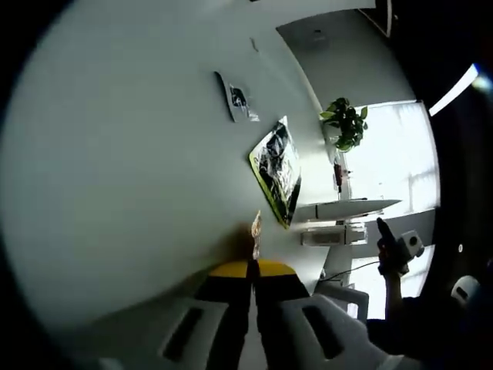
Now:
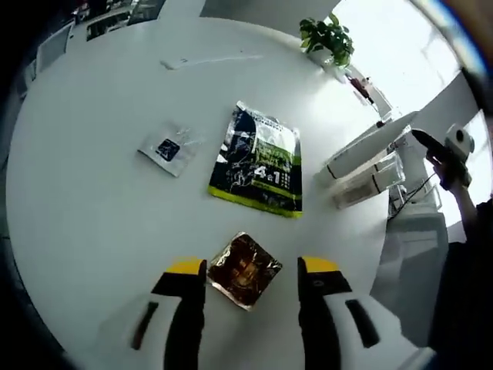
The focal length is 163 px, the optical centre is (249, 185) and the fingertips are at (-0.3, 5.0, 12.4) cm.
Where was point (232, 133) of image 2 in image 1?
[274, 132]
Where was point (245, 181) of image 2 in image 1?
[270, 172]
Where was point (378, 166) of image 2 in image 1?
[348, 226]
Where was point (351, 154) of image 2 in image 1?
[339, 206]
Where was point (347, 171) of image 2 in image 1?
[327, 217]
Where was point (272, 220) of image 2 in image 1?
[272, 216]
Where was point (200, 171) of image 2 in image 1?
[248, 137]
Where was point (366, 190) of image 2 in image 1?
[335, 238]
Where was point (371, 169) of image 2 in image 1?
[342, 226]
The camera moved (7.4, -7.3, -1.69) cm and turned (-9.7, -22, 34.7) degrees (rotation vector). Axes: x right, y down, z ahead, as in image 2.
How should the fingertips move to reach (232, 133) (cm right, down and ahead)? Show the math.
In image 1: (274, 132)
Lens distortion: small
With the camera's turn undone = (274, 132) rotated by (9.7, 22, -34.7) degrees = (293, 67)
Disparity in y = 67 - 133 = -66 px
Pixels from centre = 67 - 185 = -118 px
Depth = (focal length × move down - pixels from centre × move ahead) / disparity = (163 × (-7.3) - (-118) × (-1.69)) / (-66) = (-1189.9 - 199.42) / (-66) = -1389.32 / (-66) = 21.1 cm
Right of the camera ≈ -2.4 cm
Down from the camera ≈ -7.0 cm
Offset = (right, down, depth) - fingertips = (-2.4, -7.0, 21.1) - (-0.3, 5.0, 12.4) = (-2.1, -12.0, 8.7) cm
Would the fingertips close on that exact spot? no
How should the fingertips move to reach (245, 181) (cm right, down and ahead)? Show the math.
In image 1: (270, 172)
Lens distortion: small
With the camera's turn undone = (270, 172) rotated by (9.7, 22, -34.7) degrees = (316, 110)
Disparity in x = 316 - 245 = 71 px
Pixels from centre = 316 - 249 = 67 px
Depth = (focal length × move right - pixels from centre × move ahead) / disparity = (163 × 7.4 - 67 × (-1.69)) / 71 = (1206.2 - (-113.23)) / 71 = 1319.43 / 71 = 18.6 cm
Right of the camera = (x - centre x) × depth / focal length = (245 - 249) × 18.6 / 163 = -0.5 cm
Down from the camera = (y - centre y) × depth / focal length = (181 - 185) × 18.6 / 163 = -0.5 cm
Offset = (right, down, depth) - fingertips = (-0.5, -0.5, 18.6) - (-0.3, 5.0, 12.4) = (-0.2, -5.5, 6.2) cm
Would the fingertips close on that exact spot? no
